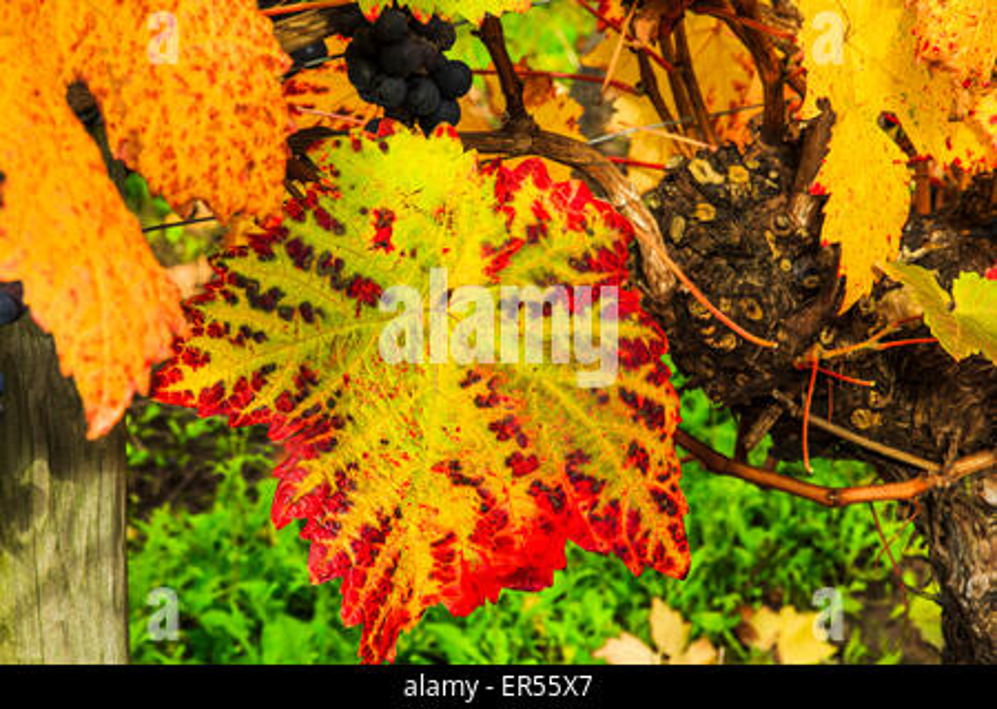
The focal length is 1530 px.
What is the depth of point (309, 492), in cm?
48.4
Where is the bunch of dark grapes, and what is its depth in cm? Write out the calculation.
Pixel: (406, 67)
Opposite edges: (342, 23), (459, 111)
Size in the image = sqrt((459 - 342)^2 + (111 - 23)^2) = 146 px
Actual size ≈ 4.9 cm
Depth = focal length * actual size / size in the image = 1530 * 4.9 / 146 = 51.3 cm
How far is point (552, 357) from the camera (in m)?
0.493
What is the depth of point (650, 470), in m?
0.496
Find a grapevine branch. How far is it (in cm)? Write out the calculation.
Pixel: (586, 162)
Opposite edges: (479, 34), (758, 344)
Size in the image = sqrt((758 - 479)^2 + (344 - 34)^2) = 417 px
Actual size ≈ 14.8 cm
Depth = focal length * actual size / size in the image = 1530 * 14.8 / 417 = 54.3 cm
